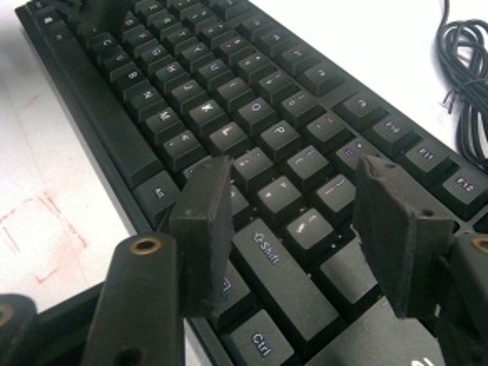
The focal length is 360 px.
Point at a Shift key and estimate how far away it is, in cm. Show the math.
Pixel: (303, 311)
Edge pixels: (238, 232), (325, 342)
Size in pixels = √((325 - 238)² + (342 - 232)²) = 140 px
Actual size ≈ 4.8 cm
Distance = focal length · actual size / size in pixels = 360 · 4.8 / 140 = 12.3 cm
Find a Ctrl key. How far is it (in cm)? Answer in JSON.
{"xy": [256, 345], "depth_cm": 11.6}
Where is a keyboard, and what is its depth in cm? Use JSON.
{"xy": [201, 86], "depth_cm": 19.4}
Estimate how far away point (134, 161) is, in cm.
16.3
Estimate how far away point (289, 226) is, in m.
0.138
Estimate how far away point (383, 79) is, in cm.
21.5
